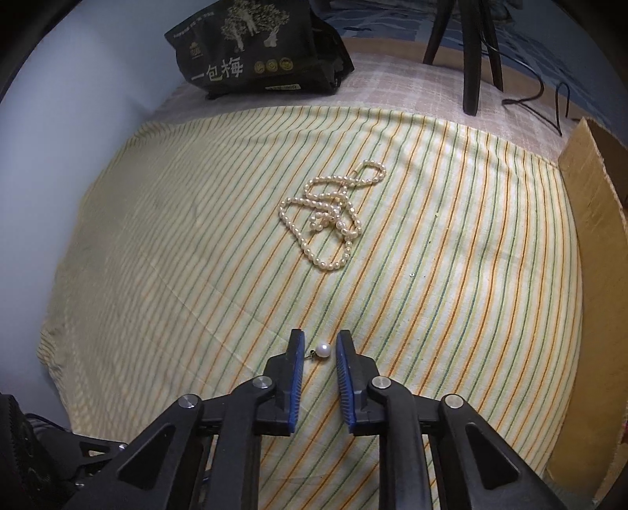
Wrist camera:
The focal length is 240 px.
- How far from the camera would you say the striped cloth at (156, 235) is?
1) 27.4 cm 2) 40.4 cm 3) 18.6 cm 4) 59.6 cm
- 3
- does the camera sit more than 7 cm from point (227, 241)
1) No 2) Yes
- 2
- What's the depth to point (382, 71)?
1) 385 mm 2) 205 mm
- 2
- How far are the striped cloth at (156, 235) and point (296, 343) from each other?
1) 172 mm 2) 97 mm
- 1
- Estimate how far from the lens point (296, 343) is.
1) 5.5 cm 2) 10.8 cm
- 2
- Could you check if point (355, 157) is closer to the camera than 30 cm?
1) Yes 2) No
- 1
